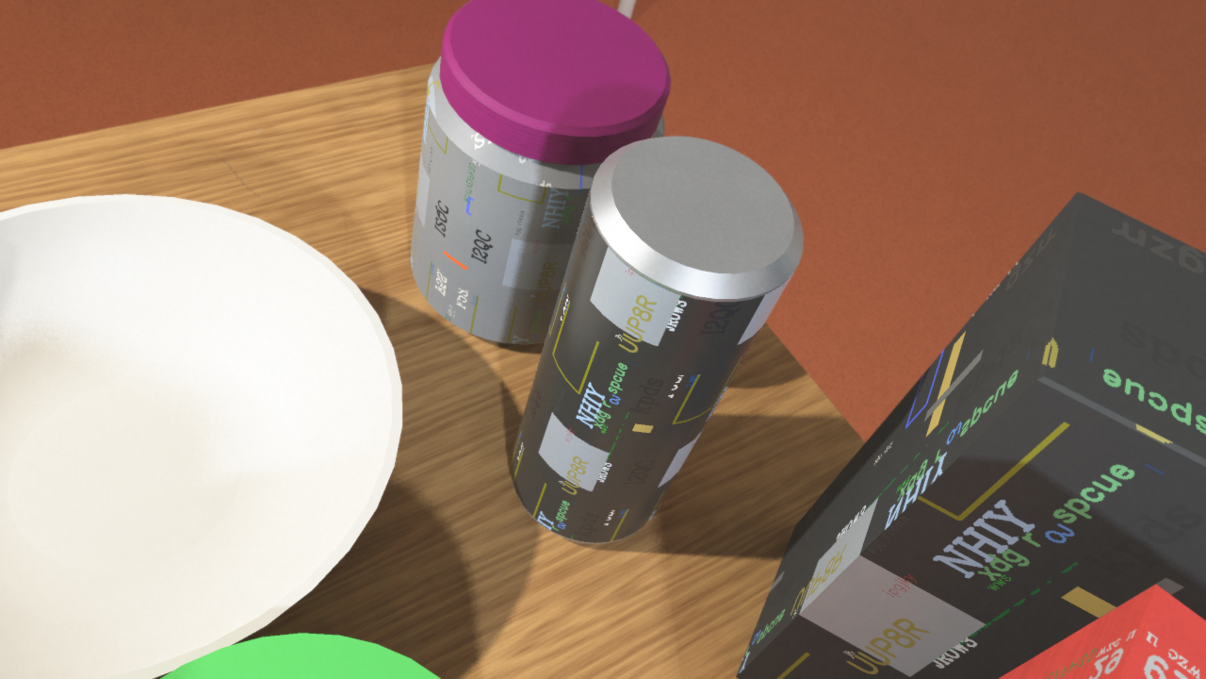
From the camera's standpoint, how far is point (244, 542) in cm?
28.4

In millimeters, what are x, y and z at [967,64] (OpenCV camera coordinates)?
(767, -579, 2016)

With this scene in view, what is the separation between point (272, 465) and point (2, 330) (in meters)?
0.092

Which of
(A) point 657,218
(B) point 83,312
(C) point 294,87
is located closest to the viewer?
(A) point 657,218

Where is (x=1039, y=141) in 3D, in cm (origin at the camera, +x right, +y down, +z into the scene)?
(86.8, -39.2, 190.0)

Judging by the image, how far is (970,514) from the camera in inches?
7.95

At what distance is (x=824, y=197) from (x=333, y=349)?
4.716 feet

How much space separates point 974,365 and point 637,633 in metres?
0.140

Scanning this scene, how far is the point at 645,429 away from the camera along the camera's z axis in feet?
0.838

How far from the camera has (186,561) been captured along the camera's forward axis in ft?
0.909

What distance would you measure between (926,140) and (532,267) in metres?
1.666

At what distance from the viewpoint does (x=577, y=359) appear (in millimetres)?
247

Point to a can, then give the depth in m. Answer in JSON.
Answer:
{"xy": [648, 330], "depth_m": 0.224}

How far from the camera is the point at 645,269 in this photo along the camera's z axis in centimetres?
21.2

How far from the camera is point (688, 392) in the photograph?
0.243m

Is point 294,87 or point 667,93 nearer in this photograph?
point 667,93

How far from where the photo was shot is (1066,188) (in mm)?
1824

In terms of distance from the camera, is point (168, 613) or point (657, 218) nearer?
point (657, 218)
